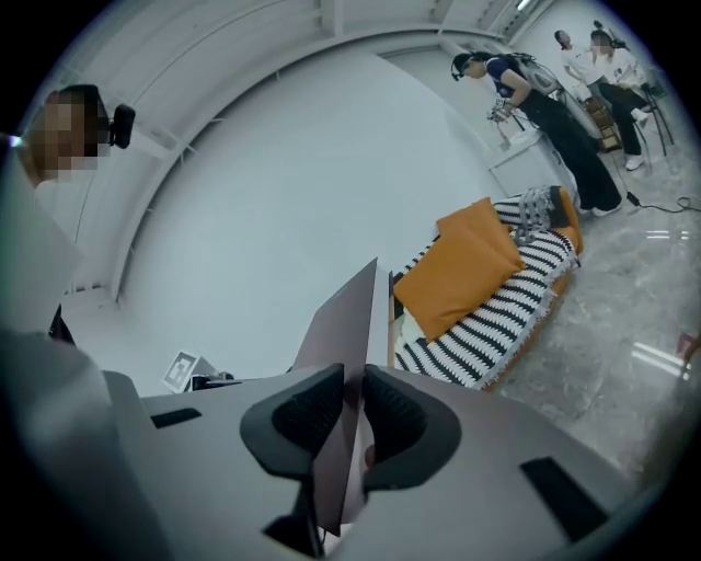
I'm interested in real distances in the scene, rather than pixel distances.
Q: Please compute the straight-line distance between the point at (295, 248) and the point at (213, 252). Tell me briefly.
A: About 701 mm, straight-line.
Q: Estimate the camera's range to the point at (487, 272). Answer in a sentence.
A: I'd estimate 614 mm.
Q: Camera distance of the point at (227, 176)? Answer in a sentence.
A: The point at (227, 176) sits about 988 mm away.
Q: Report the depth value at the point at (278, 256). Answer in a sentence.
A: The camera is 1083 mm from the point at (278, 256).
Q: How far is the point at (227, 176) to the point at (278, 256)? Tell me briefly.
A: approx 822 mm
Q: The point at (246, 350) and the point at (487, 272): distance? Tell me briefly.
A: Around 1669 mm.
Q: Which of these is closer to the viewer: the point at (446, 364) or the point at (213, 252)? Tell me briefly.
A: Going with the point at (446, 364).
